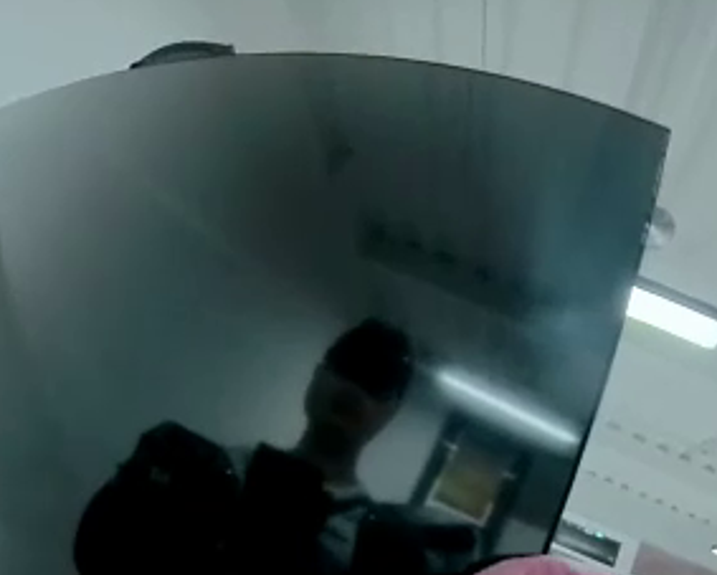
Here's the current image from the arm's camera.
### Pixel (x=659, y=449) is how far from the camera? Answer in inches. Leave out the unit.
97.9

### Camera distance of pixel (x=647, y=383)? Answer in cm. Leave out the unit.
211.4

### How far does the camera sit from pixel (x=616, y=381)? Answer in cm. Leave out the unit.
232.4

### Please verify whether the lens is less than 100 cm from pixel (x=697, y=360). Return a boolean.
false

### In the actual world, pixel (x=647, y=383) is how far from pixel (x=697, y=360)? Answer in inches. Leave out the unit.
20.8

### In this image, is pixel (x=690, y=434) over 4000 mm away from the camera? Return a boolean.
false

